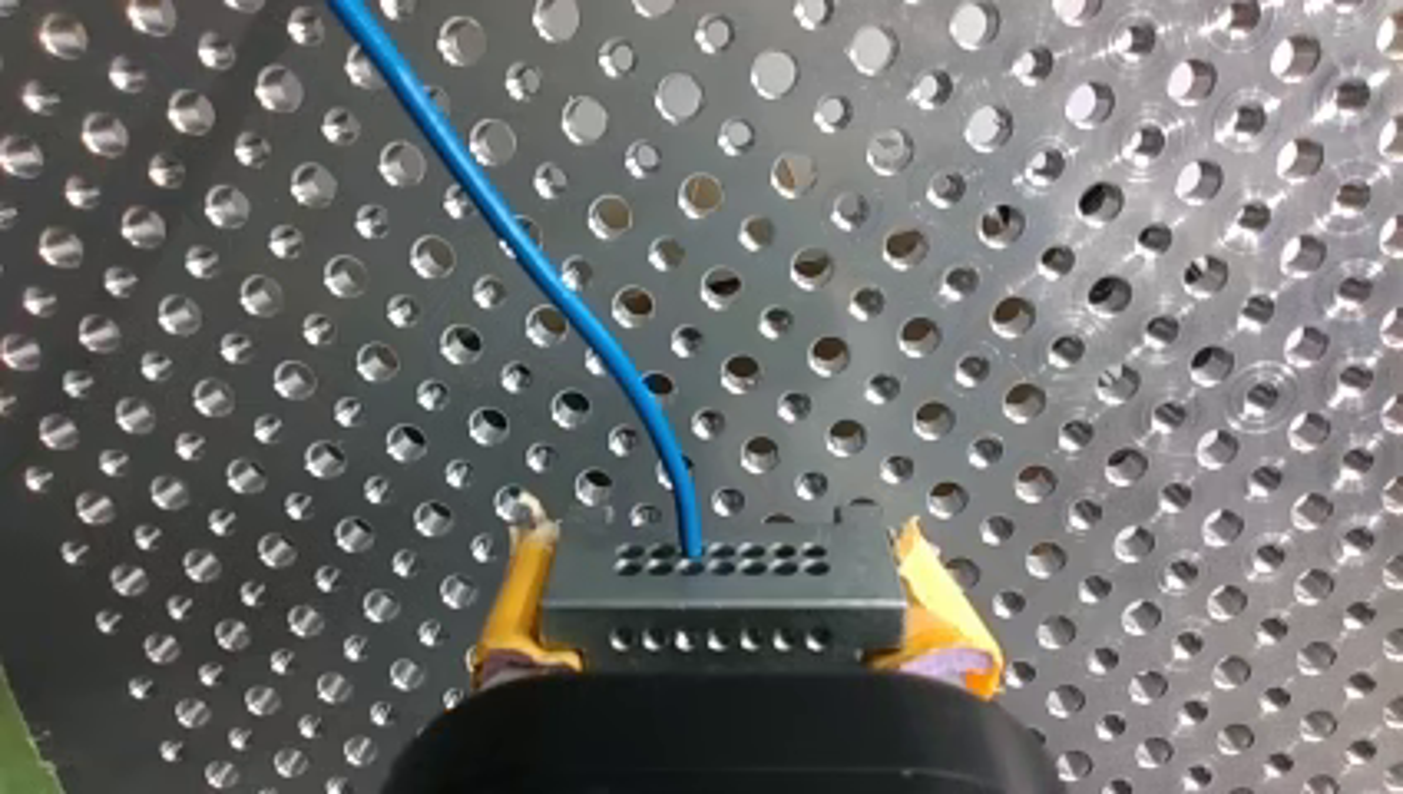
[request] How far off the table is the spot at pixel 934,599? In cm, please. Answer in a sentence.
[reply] The spot at pixel 934,599 is 10.9 cm above the table.
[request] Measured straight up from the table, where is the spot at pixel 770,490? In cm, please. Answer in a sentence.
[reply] Measured up from the table, the spot at pixel 770,490 is at 0.0 cm.
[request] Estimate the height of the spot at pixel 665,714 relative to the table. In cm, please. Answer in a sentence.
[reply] The spot at pixel 665,714 is 14.9 cm above the table.
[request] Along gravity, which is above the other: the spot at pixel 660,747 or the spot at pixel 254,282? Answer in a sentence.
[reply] The one that's higher is the spot at pixel 660,747.
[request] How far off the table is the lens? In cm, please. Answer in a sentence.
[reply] The lens's height over the table is 21.5 cm.
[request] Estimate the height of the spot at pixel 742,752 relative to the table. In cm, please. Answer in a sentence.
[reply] The spot at pixel 742,752 is 15.1 cm above the table.
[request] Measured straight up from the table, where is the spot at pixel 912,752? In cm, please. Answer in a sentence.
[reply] The spot at pixel 912,752 is 15.1 cm above the table.
